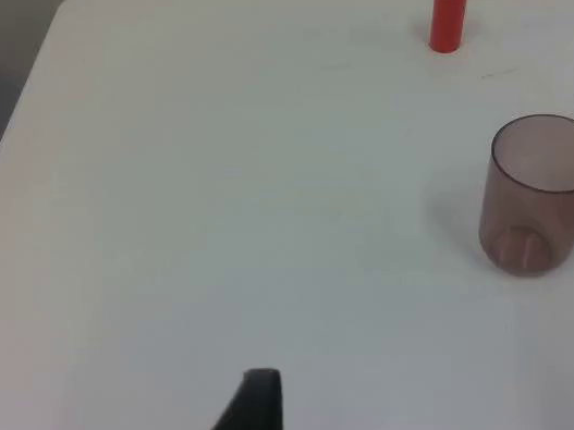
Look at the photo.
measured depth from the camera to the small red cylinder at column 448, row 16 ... 61.1 centimetres
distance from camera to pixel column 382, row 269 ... 47.9 centimetres
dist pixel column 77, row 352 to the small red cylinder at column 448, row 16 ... 42.6 centimetres
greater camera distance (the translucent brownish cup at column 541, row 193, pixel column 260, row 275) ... pixel column 260, row 275
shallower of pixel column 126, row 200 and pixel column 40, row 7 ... pixel column 126, row 200
